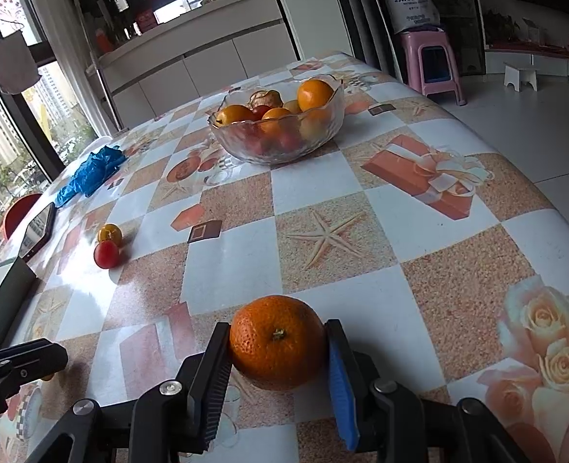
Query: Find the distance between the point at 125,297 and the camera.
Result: 0.185 metres.
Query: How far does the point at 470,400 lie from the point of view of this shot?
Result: 0.063 metres.
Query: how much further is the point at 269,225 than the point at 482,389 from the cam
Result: 0.111 metres.
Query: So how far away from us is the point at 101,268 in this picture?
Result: 0.211 metres.
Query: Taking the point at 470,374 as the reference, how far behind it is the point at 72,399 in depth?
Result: 0.039 metres.
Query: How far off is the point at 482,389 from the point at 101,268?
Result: 0.262 metres.
